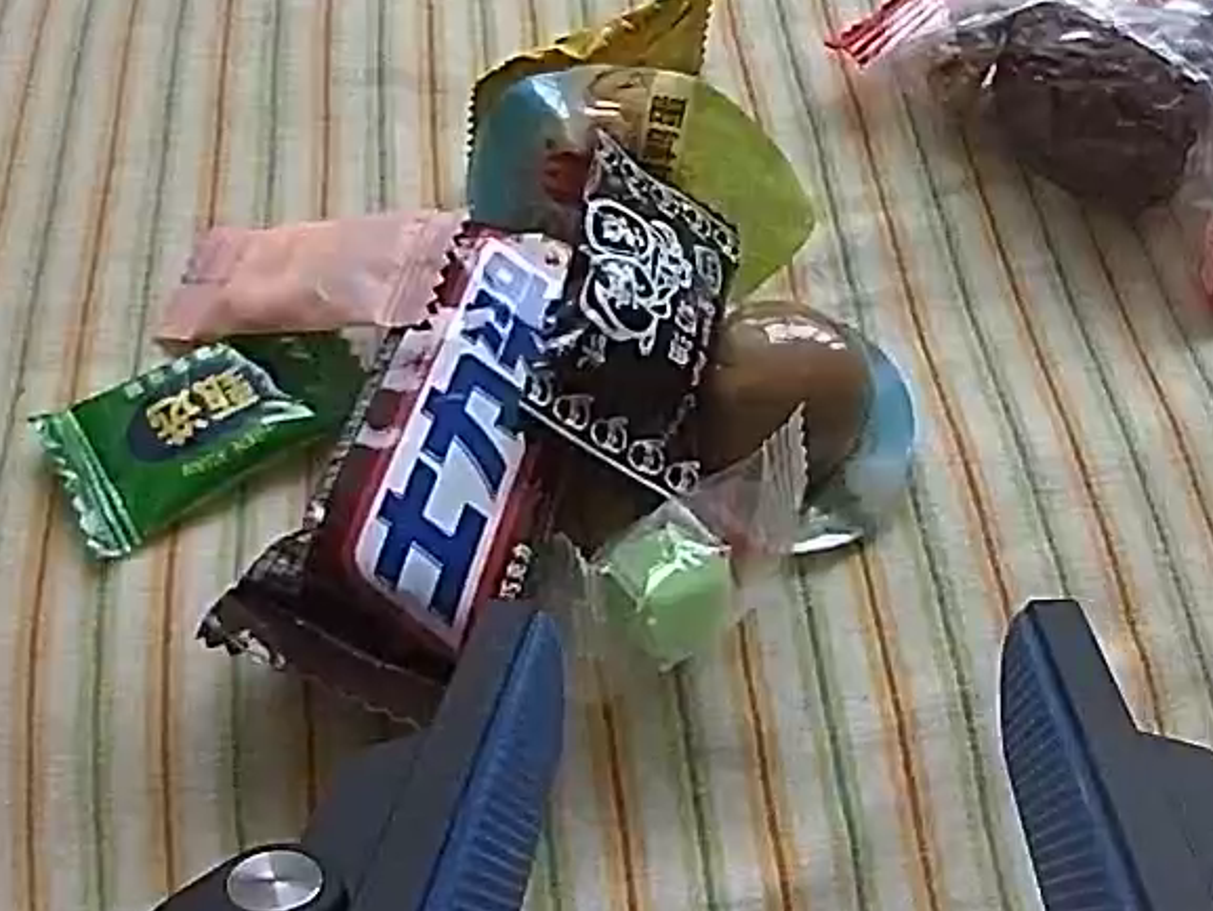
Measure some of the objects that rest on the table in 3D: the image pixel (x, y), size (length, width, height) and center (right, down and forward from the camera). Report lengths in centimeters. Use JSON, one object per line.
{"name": "pink candy wrapper", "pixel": [381, 270], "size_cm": [4.2, 1.8, 1.7], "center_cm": [-4.4, -2.4, 18.0]}

